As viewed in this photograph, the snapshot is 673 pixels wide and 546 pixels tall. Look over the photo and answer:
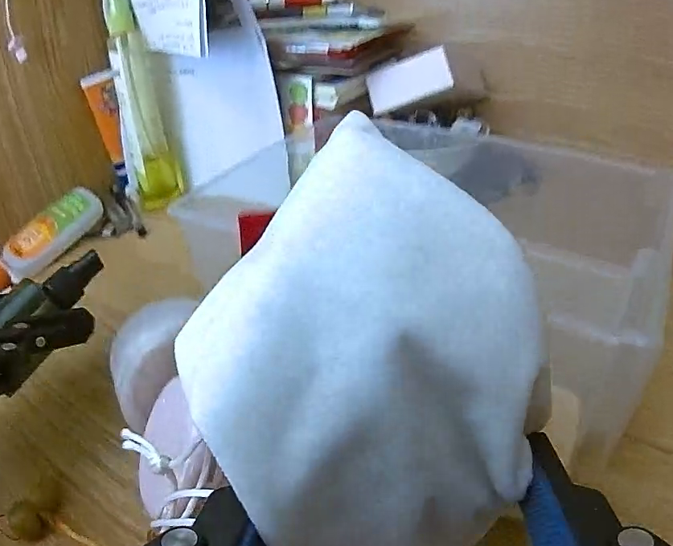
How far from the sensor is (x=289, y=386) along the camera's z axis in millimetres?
84

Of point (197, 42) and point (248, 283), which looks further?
point (197, 42)

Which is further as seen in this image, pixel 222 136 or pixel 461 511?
pixel 222 136

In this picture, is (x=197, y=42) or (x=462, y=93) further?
(x=462, y=93)

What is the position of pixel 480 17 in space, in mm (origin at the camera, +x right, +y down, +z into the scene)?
(111, -216, 362)

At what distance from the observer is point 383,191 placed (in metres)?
0.098

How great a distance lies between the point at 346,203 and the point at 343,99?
0.971ft

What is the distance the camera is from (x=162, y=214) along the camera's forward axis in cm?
44.5

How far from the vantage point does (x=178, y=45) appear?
13.17 inches

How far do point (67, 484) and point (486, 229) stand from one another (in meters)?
0.237

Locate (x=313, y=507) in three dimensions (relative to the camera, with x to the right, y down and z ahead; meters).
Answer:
(-0.005, 0.042, 0.084)

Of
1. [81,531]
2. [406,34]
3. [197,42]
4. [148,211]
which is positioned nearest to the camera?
[81,531]

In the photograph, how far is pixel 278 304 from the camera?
8.8cm

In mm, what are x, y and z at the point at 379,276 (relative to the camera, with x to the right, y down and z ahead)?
(8, 1, 91)

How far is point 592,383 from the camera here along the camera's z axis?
0.549ft

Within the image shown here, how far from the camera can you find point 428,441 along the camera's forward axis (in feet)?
0.290

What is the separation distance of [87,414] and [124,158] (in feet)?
1.031

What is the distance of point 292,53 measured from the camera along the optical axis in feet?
1.157

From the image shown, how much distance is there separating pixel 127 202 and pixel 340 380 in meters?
0.444

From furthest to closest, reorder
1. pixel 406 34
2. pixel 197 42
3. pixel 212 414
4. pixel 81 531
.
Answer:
pixel 406 34, pixel 197 42, pixel 81 531, pixel 212 414

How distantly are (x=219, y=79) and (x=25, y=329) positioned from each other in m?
0.264

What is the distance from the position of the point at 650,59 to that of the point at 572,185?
0.145 metres

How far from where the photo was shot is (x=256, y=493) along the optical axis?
81 mm
